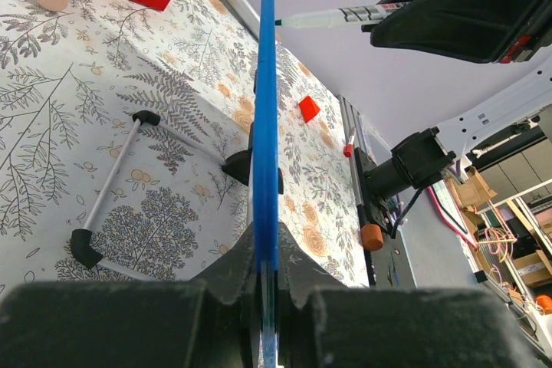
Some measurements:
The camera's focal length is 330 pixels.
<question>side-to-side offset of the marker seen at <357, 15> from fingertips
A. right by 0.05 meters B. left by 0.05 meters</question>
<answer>A. right by 0.05 meters</answer>
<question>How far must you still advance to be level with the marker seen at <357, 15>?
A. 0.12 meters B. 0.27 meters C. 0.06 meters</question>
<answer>A. 0.12 meters</answer>
